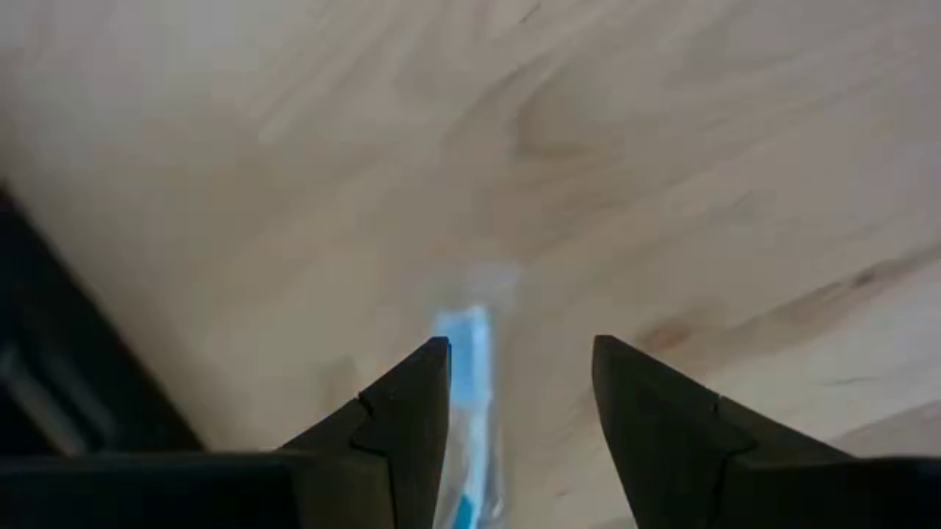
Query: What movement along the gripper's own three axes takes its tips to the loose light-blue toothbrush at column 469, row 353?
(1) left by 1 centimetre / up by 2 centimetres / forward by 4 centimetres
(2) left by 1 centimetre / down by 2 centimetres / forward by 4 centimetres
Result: 2
